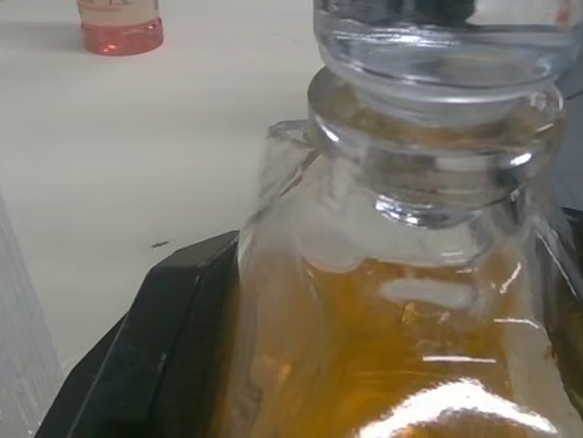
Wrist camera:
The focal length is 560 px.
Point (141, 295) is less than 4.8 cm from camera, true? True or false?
false
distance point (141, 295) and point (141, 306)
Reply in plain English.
Somewhere around 0.2 cm.
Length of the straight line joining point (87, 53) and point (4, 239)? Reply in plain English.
That's roughly 33.8 cm.
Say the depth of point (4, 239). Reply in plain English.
About 15.3 cm from the camera.
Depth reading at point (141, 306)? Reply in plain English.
Roughly 6.9 cm from the viewpoint.
